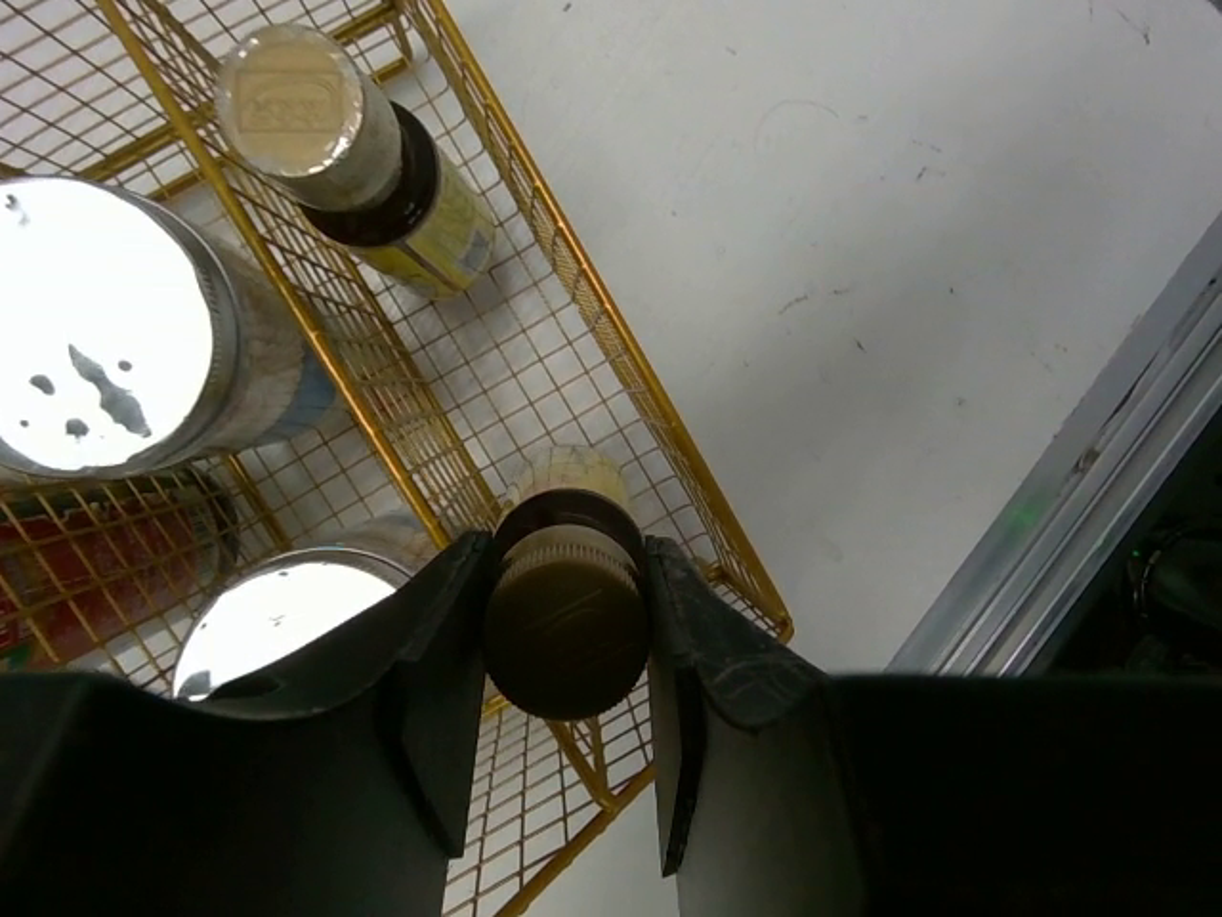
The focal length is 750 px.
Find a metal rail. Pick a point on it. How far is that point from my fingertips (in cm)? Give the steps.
Where the fingertips would meet: at (569, 550), depth ~ 14.9 cm
Metal rail: at (1089, 478), depth ~ 36.9 cm
Forward = object depth - fingertip depth = 36.9 - 14.9 = 22.0 cm
Right of the fingertips ~ 25.0 cm
Down from the fingertips ~ -1.0 cm
Straight-line distance = sqrt(forward**2 + right**2 + down**2) = sqrt(22.0**2 + 25.0**2 + (-1.0)**2) = 33.3 cm
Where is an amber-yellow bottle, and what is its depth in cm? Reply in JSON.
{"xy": [564, 631], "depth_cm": 12.0}
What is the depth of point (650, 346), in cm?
33.6
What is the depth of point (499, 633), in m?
0.12
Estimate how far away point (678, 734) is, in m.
0.09
